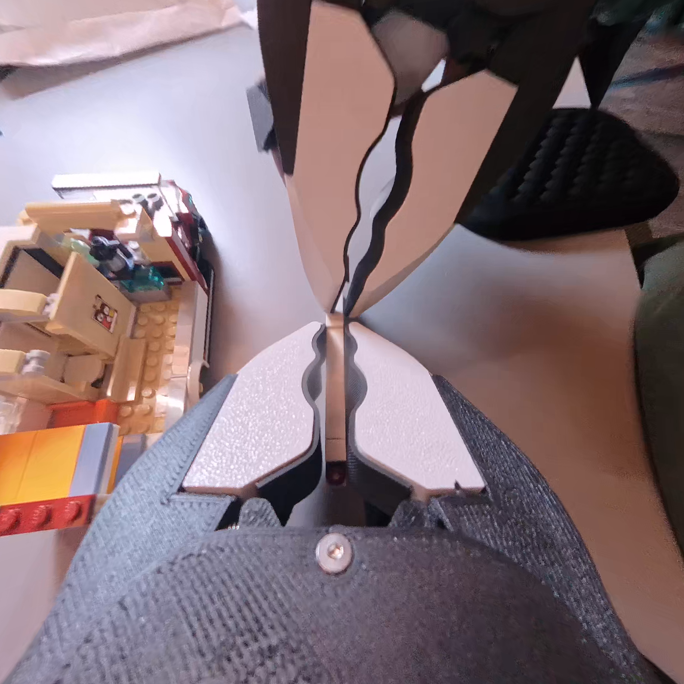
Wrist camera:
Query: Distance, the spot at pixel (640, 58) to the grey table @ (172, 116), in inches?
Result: approx. 121.7 in
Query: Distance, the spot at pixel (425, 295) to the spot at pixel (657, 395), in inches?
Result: approx. 5.1 in
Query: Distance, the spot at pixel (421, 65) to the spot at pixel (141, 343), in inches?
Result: approx. 6.5 in
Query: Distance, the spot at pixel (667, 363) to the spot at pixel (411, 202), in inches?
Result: approx. 6.7 in
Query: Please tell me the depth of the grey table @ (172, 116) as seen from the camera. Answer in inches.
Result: approx. 10.8 in
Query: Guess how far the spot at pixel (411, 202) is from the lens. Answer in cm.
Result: approx. 10.7 cm
